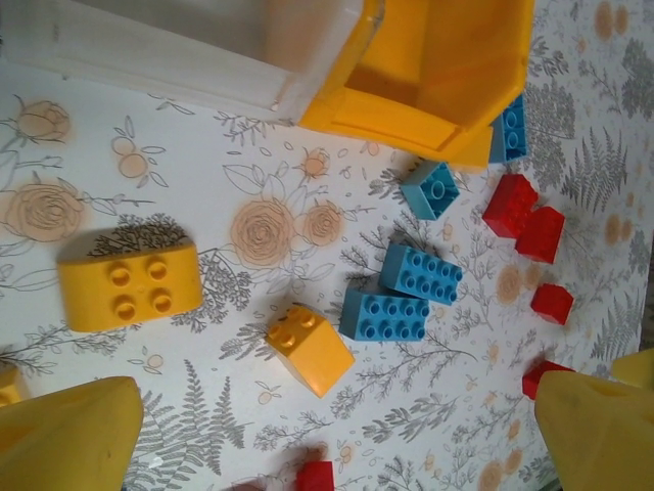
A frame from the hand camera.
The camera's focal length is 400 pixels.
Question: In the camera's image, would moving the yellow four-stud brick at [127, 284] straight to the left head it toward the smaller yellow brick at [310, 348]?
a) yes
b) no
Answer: b) no

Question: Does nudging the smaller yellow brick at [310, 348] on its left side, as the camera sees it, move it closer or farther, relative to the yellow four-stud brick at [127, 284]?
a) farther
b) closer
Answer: a) farther

